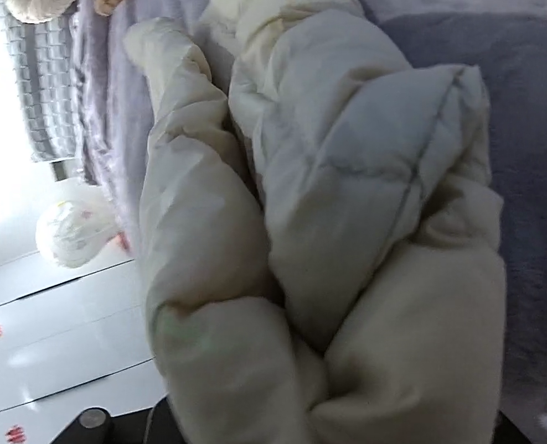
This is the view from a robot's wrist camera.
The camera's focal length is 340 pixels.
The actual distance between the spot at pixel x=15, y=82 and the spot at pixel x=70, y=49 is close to 317 millimeters.
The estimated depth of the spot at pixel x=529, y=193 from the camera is 72 millimeters.
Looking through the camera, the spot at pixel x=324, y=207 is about 62 millimeters away.
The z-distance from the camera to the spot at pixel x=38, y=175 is 1687 millimeters.
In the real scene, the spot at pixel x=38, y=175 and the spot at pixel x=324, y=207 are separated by 2185 millimeters, point to point.
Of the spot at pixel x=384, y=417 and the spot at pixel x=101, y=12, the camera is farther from the spot at pixel x=101, y=12.
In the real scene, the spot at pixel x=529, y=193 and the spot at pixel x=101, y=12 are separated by 615 millimeters, point to point.
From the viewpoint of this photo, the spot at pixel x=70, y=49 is 1128 millimeters away.
